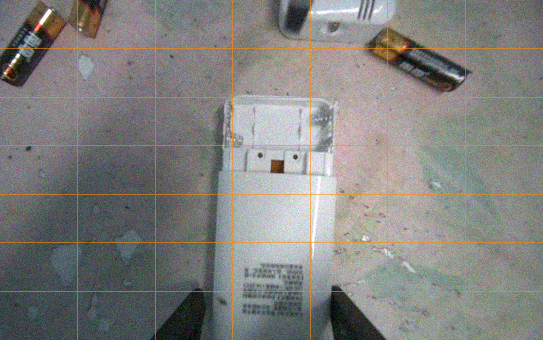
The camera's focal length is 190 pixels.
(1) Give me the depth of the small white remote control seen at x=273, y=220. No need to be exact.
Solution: 9 centimeters.
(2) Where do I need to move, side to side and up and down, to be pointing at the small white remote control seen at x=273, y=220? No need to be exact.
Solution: Right by 1 centimeter, then up by 4 centimeters.
